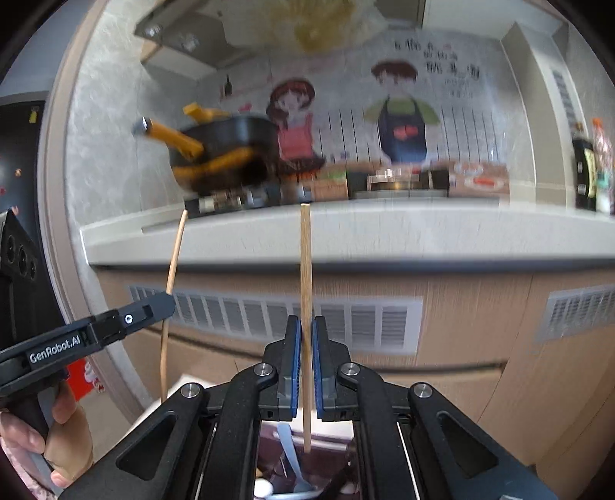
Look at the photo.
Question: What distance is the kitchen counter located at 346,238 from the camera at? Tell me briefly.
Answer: 22.9 cm.

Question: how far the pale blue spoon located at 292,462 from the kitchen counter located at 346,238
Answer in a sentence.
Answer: My estimate is 24.9 cm.

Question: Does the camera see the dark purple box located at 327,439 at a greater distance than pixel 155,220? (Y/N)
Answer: N

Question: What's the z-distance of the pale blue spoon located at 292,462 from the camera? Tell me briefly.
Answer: Depth: 18.8 cm.

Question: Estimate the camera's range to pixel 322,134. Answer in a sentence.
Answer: It's roughly 74.0 cm from the lens.

